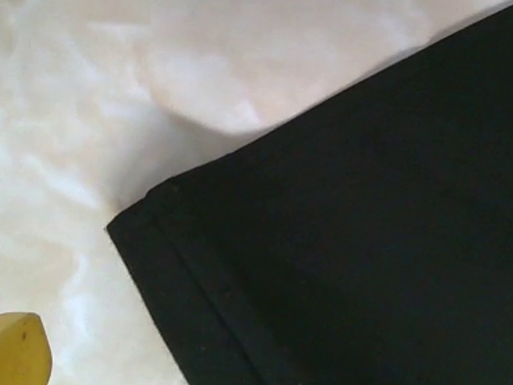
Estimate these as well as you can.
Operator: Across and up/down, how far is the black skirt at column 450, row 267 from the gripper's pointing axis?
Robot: right by 55 mm, down by 61 mm
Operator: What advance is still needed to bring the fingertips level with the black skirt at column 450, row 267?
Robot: 99 mm
